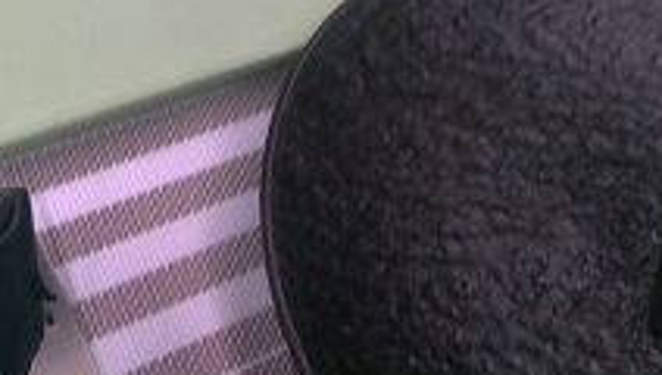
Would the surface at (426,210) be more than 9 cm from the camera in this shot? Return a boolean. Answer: True
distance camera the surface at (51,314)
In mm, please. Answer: The camera is 173 mm from the surface at (51,314).
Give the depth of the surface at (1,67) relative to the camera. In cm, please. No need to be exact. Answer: 19 cm.
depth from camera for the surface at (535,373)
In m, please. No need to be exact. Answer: Close to 0.19 m.
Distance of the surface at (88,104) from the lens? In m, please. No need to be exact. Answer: Depth: 0.20 m.
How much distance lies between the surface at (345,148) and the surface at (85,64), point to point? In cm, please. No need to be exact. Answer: They're about 8 cm apart.
